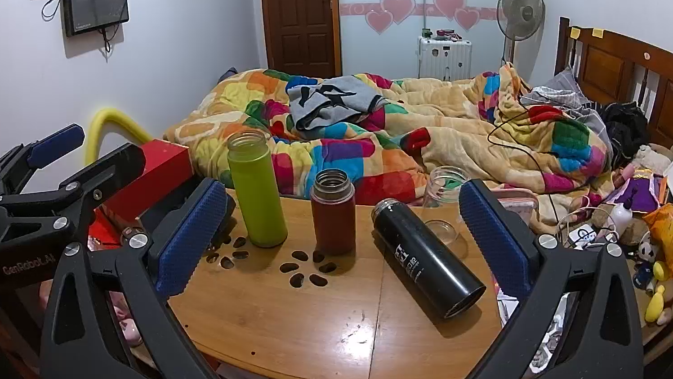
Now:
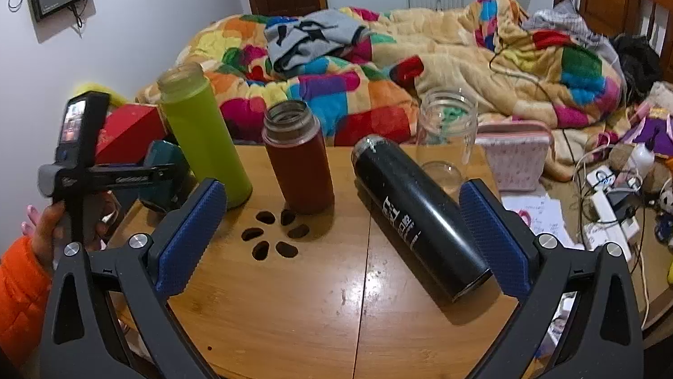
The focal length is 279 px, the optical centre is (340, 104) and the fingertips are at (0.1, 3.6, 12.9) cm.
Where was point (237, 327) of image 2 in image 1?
[278, 336]
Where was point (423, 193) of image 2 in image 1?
[426, 242]
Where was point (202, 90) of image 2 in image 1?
[265, 155]
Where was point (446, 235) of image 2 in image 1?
[441, 272]
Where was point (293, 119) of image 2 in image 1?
[336, 184]
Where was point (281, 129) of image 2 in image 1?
[326, 191]
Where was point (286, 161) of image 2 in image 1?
[325, 215]
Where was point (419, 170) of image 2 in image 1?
[424, 226]
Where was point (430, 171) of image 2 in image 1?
[432, 227]
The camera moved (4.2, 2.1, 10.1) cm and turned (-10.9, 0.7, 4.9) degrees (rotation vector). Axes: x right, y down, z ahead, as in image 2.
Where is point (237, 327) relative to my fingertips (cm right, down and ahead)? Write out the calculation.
In image 1: (278, 336)
Lens distortion: too large to triangulate
Depth ≈ 18.7 cm
Right of the camera ≈ -9.7 cm
Down from the camera ≈ 21.1 cm
From the fingertips = (right, down, depth) − fingertips = (-9.7, 21.1, 18.7) − (0.1, 3.6, 12.9) = (-9.8, 17.5, 5.8) cm
Between the fingers? no
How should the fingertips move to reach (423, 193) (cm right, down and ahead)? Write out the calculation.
In image 1: (426, 242)
Lens distortion: too large to triangulate
Depth ≈ 24.4 cm
Right of the camera ≈ 7.8 cm
Down from the camera ≈ 8.3 cm
From the fingertips = (right, down, depth) − fingertips = (7.8, 8.3, 24.4) − (0.1, 3.6, 12.9) = (7.7, 4.7, 11.5) cm
Between the fingers? no
